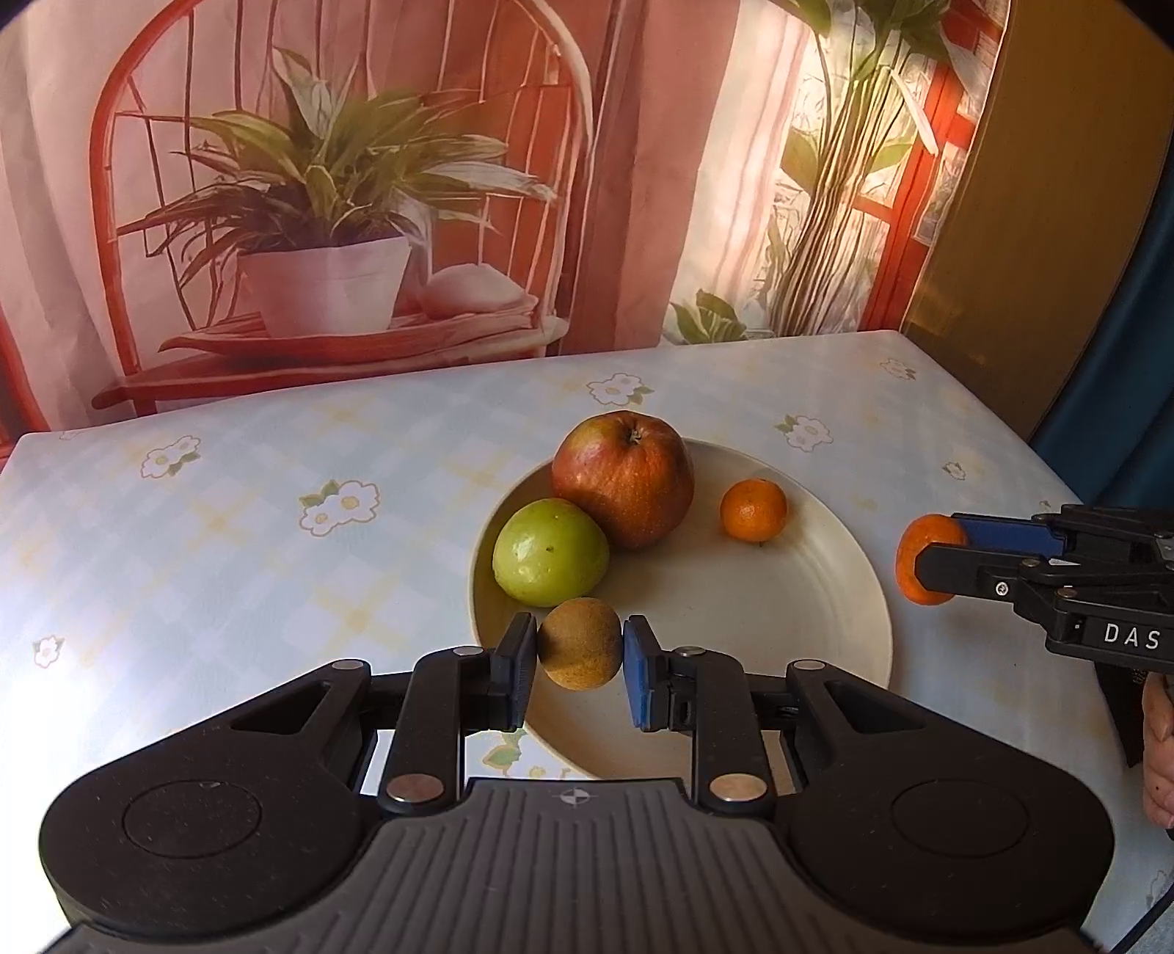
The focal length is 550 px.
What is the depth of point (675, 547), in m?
0.275
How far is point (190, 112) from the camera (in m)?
0.242
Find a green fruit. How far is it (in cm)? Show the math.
Location: (548, 551)
Opposite edges: (510, 594), (588, 516)
Size in the image = √((588 - 510)² + (594 - 516)²) = 110 px
True size ≈ 4.6 cm
Distance = focal length × true size / size in the image = 550 × 4.6 / 110 = 23.0 cm
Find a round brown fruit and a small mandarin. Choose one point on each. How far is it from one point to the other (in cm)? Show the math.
Round brown fruit: at (580, 643), depth ≈ 14.4 cm
Small mandarin: at (752, 505), depth ≈ 26.4 cm
Difference across the image ≈ 9.4 cm
Depth difference = 26.4 - 14.4 = 12.0 cm
Distance = √(difference across the image² + depth difference²) = √(9.4² + 12.0²) = 15.2 cm
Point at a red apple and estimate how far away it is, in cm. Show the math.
Location: (625, 468)
Opposite edges: (575, 427), (681, 519)
Size in the image = √((681 - 575)² + (519 - 427)²) = 140 px
True size ≈ 6.6 cm
Distance = focal length × true size / size in the image = 550 × 6.6 / 140 = 25.9 cm
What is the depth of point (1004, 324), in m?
0.587
